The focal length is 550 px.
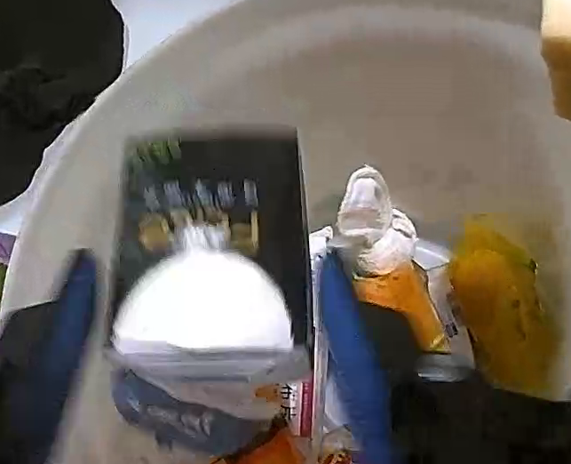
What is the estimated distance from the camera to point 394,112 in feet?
0.83

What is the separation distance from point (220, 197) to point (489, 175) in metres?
0.20

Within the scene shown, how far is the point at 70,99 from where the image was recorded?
86.1 centimetres

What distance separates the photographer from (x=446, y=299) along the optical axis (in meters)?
0.32

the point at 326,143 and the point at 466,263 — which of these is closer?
the point at 326,143

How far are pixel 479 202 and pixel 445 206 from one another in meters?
0.03

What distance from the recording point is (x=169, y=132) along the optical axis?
19.5 cm

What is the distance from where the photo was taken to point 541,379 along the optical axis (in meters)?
0.29

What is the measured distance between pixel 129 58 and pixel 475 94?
851mm

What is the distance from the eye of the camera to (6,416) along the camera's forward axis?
6.6 cm

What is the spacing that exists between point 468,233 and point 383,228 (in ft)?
0.17

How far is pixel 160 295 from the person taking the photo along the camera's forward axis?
10.6 cm

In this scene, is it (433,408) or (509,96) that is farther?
(509,96)

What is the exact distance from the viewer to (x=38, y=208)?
15.2 cm

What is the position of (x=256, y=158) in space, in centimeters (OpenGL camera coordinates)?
(-0.7, 1.7, -12.5)

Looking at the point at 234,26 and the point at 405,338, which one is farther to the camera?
the point at 234,26

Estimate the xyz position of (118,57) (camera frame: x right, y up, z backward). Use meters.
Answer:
(-0.309, 0.320, -0.939)

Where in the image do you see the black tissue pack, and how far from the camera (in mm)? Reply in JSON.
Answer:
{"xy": [215, 210], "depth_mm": 116}
